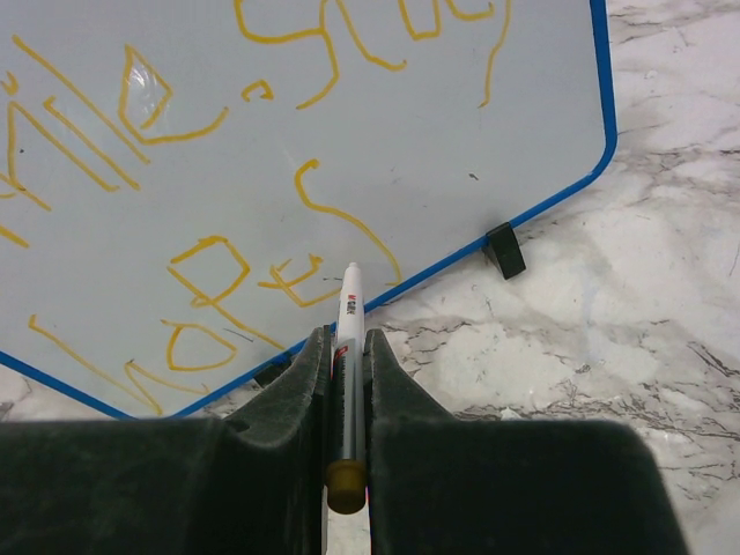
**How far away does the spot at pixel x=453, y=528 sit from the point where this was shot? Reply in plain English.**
Seen from the camera, the spot at pixel x=453, y=528 lies at a depth of 30 millimetres.

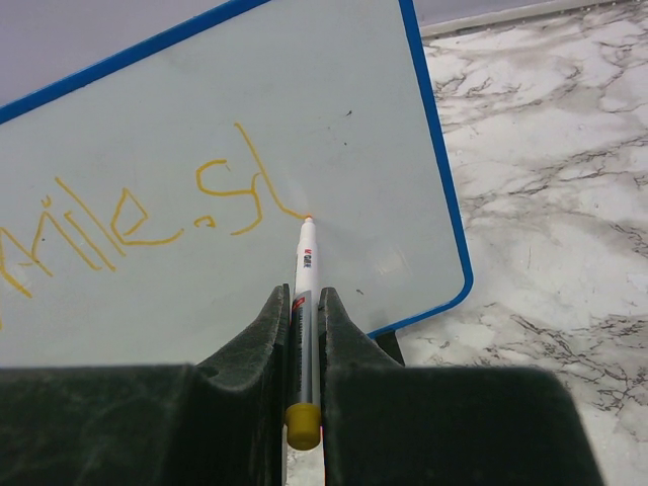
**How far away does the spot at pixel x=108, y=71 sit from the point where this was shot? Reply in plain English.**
Seen from the camera, the spot at pixel x=108, y=71 lies at a depth of 169 millimetres.

